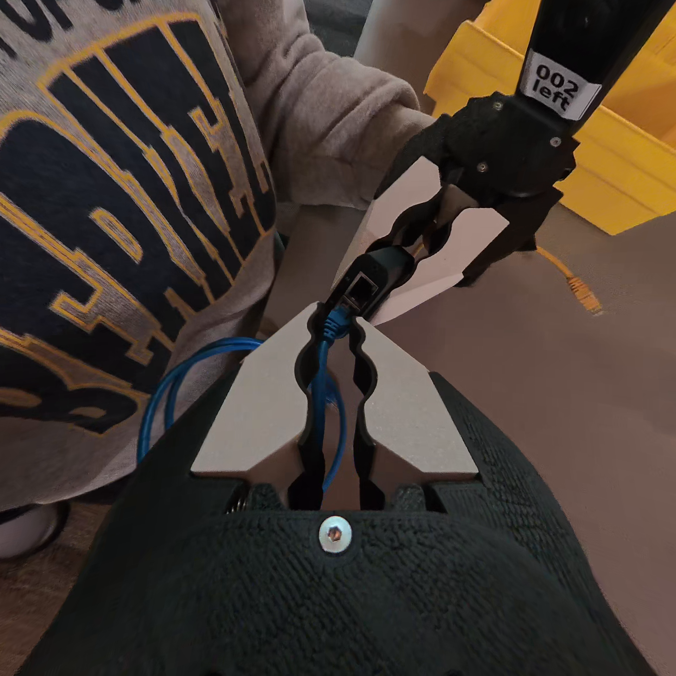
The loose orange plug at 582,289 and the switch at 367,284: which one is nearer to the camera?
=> The switch.
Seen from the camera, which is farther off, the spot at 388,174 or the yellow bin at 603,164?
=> The yellow bin at 603,164.
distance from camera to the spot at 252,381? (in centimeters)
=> 9.0 centimeters.
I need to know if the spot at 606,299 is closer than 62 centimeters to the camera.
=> Yes.
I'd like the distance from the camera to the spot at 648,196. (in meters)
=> 0.283 meters.
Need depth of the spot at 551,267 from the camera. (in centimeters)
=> 33.2 centimeters.
